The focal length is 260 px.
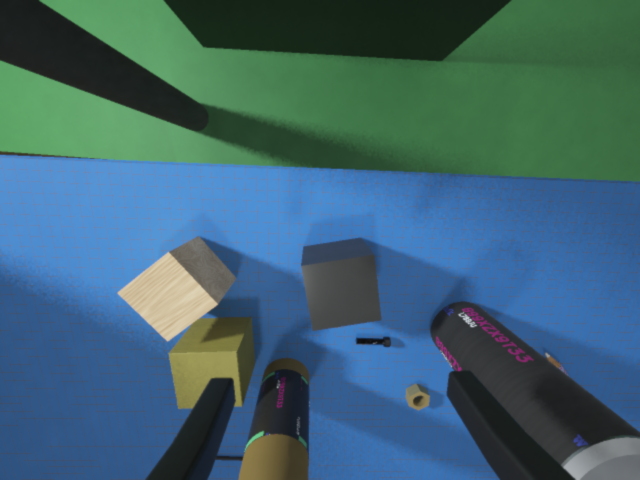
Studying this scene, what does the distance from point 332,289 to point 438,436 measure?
9.01 inches

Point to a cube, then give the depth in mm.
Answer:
(213,357), 190 mm

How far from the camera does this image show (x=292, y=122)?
87.0cm

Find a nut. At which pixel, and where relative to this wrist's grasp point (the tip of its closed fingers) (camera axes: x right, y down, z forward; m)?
(418, 400), offset (0.088, 0.098, 0.153)

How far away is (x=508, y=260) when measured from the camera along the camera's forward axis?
23.2 cm

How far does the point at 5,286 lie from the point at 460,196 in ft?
1.272

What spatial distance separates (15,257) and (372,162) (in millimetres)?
861

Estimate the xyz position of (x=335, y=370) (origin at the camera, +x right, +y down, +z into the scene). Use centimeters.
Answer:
(1.5, 12.5, 25.4)

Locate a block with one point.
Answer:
[340,284]

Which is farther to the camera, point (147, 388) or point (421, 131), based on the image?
point (421, 131)

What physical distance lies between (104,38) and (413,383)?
1.181 meters

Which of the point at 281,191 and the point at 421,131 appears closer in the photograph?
the point at 281,191

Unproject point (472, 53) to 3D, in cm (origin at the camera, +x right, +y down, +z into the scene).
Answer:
(48.3, -59.0, 83.8)

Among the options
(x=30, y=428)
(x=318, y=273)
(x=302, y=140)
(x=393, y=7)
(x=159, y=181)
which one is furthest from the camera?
(x=302, y=140)

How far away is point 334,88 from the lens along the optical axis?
0.849 metres

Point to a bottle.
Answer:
(279,425)

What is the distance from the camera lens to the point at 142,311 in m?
0.182

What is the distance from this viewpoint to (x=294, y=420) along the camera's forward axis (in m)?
0.189

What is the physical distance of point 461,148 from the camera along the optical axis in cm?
90.6

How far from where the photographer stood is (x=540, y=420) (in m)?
0.132

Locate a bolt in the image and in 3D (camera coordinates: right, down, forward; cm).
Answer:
[375, 341], at (5.0, 9.2, 24.0)

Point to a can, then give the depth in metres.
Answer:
(538, 395), 0.140 metres

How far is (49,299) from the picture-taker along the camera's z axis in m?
0.227
